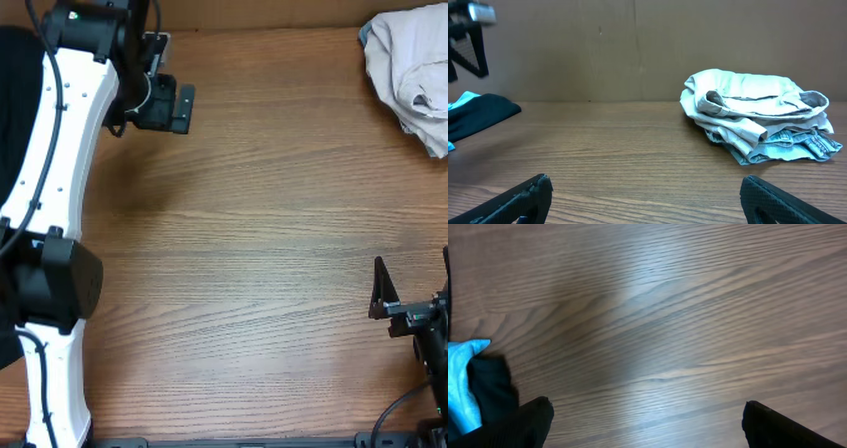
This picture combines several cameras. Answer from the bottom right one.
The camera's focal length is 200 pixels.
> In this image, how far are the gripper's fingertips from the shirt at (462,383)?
9.8 inches
